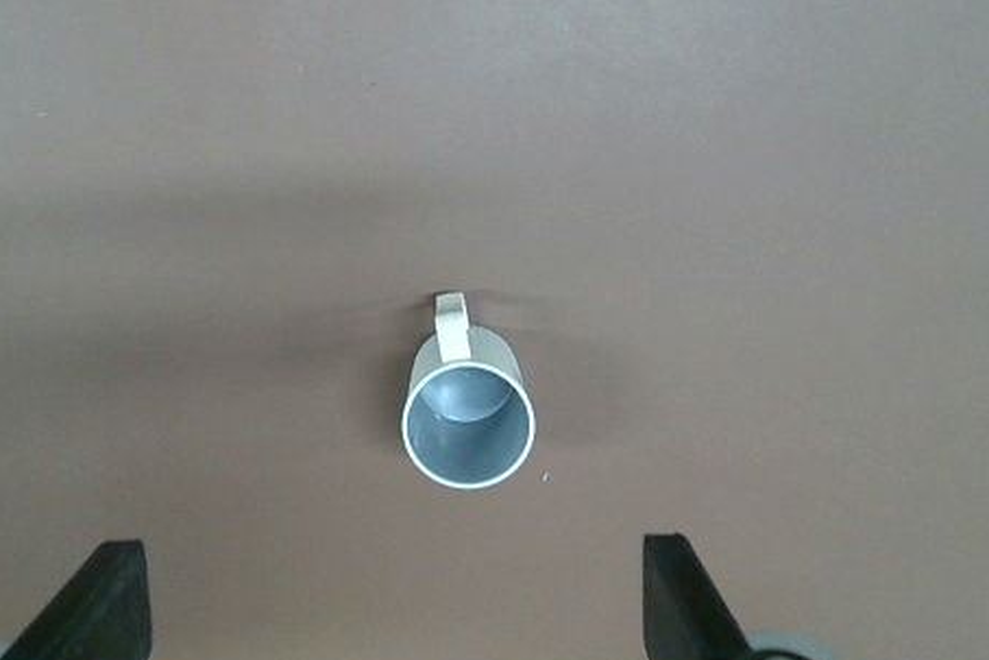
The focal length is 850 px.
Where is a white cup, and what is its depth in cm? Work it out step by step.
Pixel: (471, 419)
Edges: (455, 487), (488, 331)
Apparent span = sqrt((488 - 455)^2 + (487 - 331)^2) = 159 px
Actual span ≈ 10.5 cm
Distance from the camera = focal length * actual span / apparent span = 850 * 10.5 / 159 = 56.1 cm
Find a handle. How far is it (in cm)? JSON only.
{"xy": [452, 306], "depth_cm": 59.2}
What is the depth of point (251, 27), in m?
0.563
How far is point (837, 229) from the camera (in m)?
0.587
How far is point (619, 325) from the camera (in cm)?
60.3
